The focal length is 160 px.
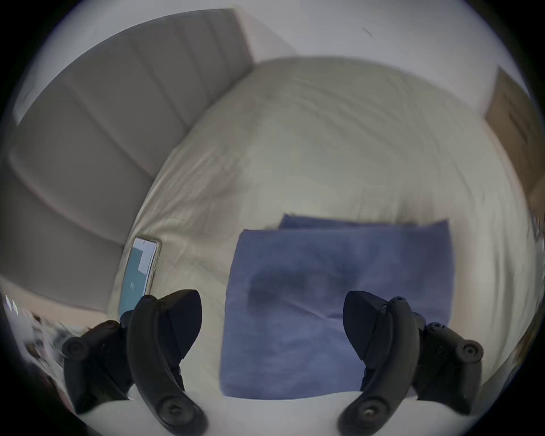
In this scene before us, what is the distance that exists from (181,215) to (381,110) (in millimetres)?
458

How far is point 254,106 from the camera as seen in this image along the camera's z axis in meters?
0.344

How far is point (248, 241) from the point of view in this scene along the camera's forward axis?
0.189m

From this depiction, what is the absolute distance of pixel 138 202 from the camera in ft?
0.826

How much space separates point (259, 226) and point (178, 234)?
130 millimetres

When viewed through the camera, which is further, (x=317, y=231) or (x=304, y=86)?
(x=304, y=86)

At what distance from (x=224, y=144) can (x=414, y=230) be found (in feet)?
1.137

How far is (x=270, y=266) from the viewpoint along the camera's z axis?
0.167m

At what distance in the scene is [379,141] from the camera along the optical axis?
0.217 m

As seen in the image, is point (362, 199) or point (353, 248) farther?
point (362, 199)

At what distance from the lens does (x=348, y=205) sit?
0.185 metres

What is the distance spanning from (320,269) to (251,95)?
0.492 metres

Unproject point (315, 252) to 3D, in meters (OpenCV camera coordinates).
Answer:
(0.047, 0.037, 0.169)

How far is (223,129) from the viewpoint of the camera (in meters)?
0.321

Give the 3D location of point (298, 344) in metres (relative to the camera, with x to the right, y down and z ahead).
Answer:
(0.026, 0.127, 0.129)

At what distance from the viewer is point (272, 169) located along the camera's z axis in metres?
0.233

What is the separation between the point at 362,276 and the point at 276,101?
0.407m

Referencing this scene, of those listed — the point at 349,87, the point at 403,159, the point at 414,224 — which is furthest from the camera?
the point at 349,87

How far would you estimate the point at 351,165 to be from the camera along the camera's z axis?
0.680 feet

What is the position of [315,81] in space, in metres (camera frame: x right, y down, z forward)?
(0.129, -0.418, 0.364)

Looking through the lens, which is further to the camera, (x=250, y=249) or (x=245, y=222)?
(x=245, y=222)

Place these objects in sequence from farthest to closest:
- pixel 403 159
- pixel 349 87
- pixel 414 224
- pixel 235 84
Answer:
pixel 235 84 > pixel 349 87 > pixel 403 159 > pixel 414 224

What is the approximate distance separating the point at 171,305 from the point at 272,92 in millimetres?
509
